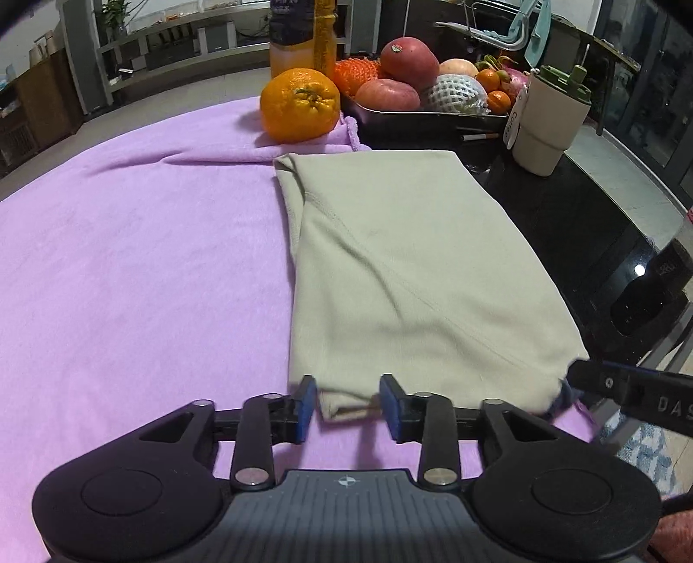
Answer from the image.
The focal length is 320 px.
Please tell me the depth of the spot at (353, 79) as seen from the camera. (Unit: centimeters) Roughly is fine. It's roughly 36 cm from the lens.
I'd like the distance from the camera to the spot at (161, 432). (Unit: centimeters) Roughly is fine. The spot at (161, 432) sits about 7 cm away.
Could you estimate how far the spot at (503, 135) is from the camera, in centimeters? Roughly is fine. Approximately 38 cm.
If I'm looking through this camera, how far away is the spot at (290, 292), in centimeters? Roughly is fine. It's about 23 cm away.
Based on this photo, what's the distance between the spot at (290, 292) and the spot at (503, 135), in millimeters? I'd say 390 mm.
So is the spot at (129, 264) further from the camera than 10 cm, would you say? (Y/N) Y
